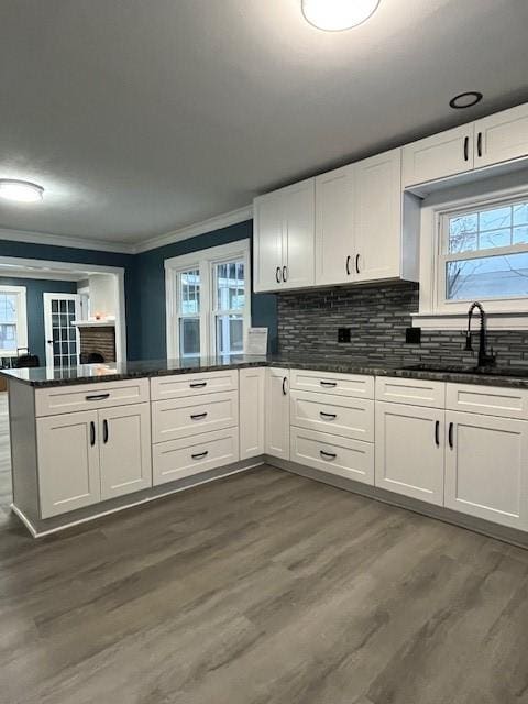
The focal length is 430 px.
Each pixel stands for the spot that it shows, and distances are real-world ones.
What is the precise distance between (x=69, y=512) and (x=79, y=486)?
0.48 feet

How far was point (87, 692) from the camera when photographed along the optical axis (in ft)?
4.36

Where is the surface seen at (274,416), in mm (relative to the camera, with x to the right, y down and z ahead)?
(83, 510, 3402)

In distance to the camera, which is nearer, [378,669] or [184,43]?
[378,669]

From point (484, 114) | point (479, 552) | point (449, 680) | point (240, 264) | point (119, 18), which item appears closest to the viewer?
point (449, 680)

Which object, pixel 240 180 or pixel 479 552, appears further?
pixel 240 180

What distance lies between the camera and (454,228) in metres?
2.97

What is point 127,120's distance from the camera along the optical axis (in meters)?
2.57

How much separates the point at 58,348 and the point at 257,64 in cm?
859

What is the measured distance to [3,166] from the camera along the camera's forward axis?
3258mm

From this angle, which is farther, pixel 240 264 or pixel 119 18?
pixel 240 264

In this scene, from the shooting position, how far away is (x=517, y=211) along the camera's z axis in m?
2.69

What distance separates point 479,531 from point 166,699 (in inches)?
70.2

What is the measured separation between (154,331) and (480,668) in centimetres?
535

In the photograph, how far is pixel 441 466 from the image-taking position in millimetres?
2412

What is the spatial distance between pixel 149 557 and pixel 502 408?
6.28 ft

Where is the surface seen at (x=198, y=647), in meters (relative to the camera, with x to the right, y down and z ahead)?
(-0.23, 1.04, 1.51)

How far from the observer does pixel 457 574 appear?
1.94 m

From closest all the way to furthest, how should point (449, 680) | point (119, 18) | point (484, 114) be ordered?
point (449, 680) < point (119, 18) < point (484, 114)

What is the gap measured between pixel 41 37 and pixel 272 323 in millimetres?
2822

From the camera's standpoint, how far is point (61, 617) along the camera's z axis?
66.1 inches

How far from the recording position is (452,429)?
2.35 m

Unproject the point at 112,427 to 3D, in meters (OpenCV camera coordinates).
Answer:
(-0.91, 0.45, 2.59)
